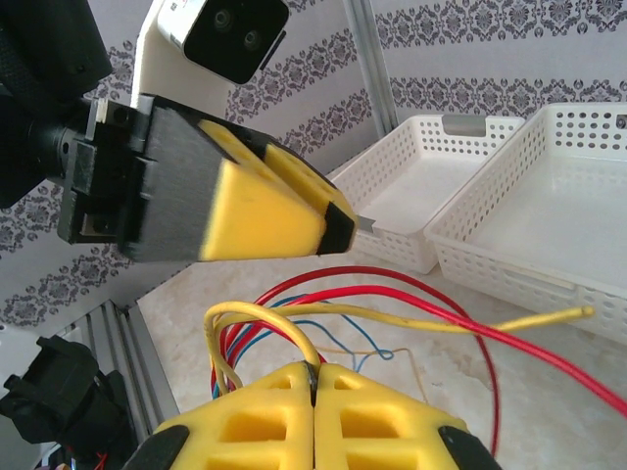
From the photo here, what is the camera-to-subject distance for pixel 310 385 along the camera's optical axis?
7.9 centimetres

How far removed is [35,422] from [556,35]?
2.637 feet

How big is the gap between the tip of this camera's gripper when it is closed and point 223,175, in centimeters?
6.8

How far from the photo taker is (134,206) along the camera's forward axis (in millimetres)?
150

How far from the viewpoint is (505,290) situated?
0.415 m

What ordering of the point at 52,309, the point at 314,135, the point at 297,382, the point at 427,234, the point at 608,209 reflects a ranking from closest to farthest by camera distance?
1. the point at 297,382
2. the point at 427,234
3. the point at 608,209
4. the point at 52,309
5. the point at 314,135

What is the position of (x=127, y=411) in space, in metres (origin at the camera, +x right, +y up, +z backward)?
(-0.239, -0.222, -0.490)

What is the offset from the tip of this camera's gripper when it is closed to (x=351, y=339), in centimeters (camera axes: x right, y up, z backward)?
(4.5, -8.6, -37.3)

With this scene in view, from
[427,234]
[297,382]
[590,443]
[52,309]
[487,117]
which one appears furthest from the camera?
[52,309]

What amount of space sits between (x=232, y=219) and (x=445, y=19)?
71.6 centimetres

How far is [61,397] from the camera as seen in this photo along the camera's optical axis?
1.271ft

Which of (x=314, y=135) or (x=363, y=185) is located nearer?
(x=363, y=185)

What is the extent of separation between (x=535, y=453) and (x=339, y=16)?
2.657 ft

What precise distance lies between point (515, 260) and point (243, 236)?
32.7cm

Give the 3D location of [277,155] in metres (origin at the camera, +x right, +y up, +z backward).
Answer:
(-0.017, 0.040, -0.182)

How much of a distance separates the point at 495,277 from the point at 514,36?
0.418 meters

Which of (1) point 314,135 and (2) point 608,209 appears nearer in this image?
(2) point 608,209

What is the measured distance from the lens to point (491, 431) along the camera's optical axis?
335 millimetres

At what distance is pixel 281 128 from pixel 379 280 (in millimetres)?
436

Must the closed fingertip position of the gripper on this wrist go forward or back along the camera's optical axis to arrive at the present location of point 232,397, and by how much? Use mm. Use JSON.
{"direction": "back", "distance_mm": 19}

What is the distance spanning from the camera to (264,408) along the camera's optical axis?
7.1 cm

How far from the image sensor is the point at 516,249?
0.482m

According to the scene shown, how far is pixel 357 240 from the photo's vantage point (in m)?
0.563

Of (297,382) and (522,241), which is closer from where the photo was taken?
(297,382)

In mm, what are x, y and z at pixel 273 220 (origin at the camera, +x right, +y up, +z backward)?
(-13, 6, -127)

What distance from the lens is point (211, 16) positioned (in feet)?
0.510

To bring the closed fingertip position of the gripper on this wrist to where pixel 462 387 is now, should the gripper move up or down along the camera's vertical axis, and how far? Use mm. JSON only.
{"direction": "down", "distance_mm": 110}
